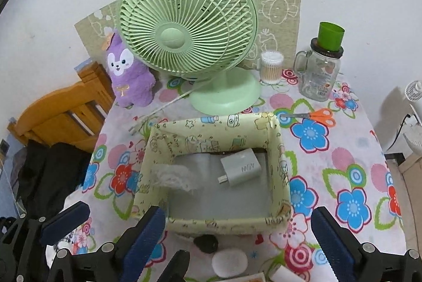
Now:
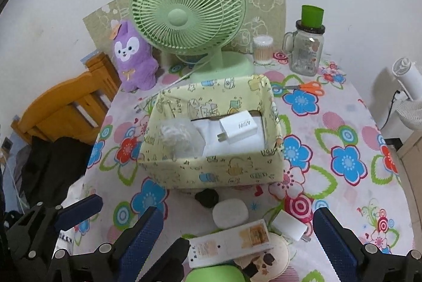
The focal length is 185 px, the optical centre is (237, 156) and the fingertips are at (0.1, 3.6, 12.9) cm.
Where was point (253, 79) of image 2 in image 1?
[261, 117]
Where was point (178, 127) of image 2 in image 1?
[175, 175]
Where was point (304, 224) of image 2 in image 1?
[303, 277]
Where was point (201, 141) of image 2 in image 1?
[200, 182]
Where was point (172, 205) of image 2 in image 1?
[170, 247]
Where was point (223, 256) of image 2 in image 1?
out of view
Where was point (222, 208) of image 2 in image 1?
[221, 258]
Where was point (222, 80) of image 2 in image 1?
[225, 117]
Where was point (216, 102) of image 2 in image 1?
[217, 140]
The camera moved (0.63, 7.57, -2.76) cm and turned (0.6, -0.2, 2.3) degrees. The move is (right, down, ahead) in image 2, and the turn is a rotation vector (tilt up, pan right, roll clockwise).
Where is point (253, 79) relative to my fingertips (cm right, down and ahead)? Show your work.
In image 1: (261, 117)
Lens distortion: too large to triangulate
Estimated depth ≈ 29.2 cm
Right of the camera ≈ 2.7 cm
Down from the camera ≈ -13.0 cm
Offset = (right, down, depth) - fingertips = (2.7, -13.0, 29.2) - (0.1, 3.6, 12.9) = (2.6, -16.6, 16.3) cm
Would the fingertips close on that exact spot? no
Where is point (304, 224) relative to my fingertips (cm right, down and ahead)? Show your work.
In image 1: (303, 277)
Lens distortion: too large to triangulate
Estimated depth ≈ 22.7 cm
Right of the camera ≈ 9.1 cm
Down from the camera ≈ 9.2 cm
Offset = (right, down, depth) - fingertips = (9.1, 9.2, 22.7) - (0.1, 3.6, 12.9) = (9.0, 5.6, 9.8) cm
Would the fingertips close on that exact spot? no
